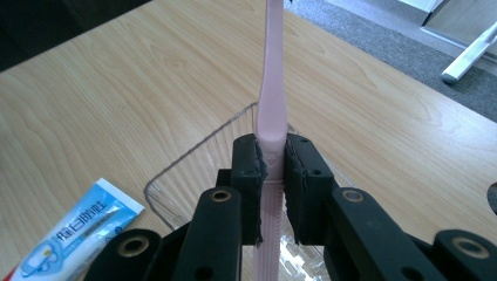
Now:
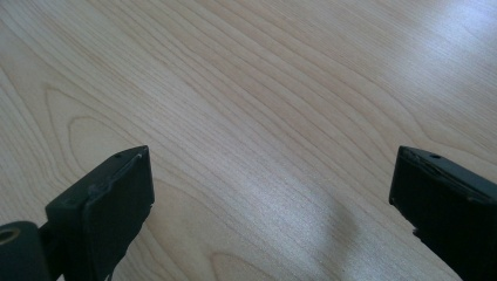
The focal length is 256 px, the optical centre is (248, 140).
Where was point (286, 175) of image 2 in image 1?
out of view
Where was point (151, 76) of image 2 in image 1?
out of view
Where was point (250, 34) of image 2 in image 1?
out of view
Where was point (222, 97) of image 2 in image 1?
out of view
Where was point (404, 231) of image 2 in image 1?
out of view
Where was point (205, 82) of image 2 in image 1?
out of view
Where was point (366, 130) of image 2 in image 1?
out of view
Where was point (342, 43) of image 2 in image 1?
out of view
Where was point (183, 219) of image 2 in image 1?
out of view
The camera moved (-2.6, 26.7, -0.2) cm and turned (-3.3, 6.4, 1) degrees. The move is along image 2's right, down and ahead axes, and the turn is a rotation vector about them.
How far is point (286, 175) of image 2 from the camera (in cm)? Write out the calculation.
In image 1: out of view, so can't triangulate
Depth ≈ 12.4 cm
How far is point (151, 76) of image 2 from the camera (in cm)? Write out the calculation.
In image 1: out of view, so can't triangulate
Depth ≈ 14.9 cm
